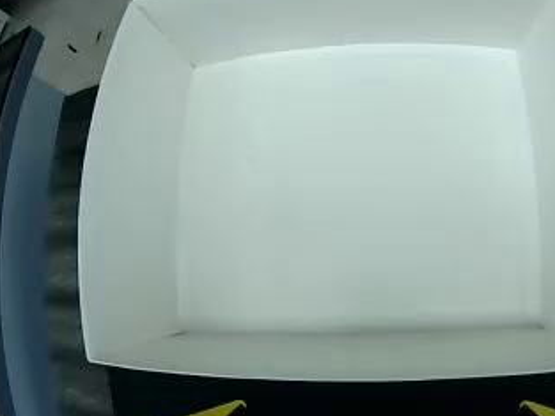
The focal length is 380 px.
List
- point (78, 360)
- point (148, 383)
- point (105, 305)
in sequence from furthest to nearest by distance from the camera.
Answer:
point (78, 360)
point (148, 383)
point (105, 305)

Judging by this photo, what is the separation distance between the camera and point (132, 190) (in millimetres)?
321

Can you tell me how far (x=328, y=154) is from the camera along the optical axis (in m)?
0.36

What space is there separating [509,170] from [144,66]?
0.36 metres

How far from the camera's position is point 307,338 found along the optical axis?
1.017 feet

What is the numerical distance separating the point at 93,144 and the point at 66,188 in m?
0.23

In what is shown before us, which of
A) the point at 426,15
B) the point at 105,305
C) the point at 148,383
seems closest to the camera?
the point at 105,305

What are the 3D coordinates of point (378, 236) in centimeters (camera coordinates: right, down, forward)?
(9.2, 2.6, 33.3)

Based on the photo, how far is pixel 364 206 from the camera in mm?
341

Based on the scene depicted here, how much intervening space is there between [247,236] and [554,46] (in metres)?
0.34

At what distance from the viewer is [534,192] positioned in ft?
0.97

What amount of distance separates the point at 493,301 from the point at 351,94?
0.25 m

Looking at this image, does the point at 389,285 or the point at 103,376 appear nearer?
the point at 389,285

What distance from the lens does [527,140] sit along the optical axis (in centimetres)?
30.6

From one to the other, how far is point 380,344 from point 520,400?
0.552 ft

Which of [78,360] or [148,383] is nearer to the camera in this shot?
[148,383]

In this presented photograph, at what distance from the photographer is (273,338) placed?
12.39 inches

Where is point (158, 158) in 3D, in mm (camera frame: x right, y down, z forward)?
(-122, -52, 366)

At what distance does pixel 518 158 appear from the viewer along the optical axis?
1.006 ft

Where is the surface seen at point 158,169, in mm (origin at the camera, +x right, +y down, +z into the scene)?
(-121, -41, 365)

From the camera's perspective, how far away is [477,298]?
29.8 cm

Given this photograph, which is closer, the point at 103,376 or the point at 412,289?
the point at 412,289

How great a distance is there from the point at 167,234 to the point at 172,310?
0.08m
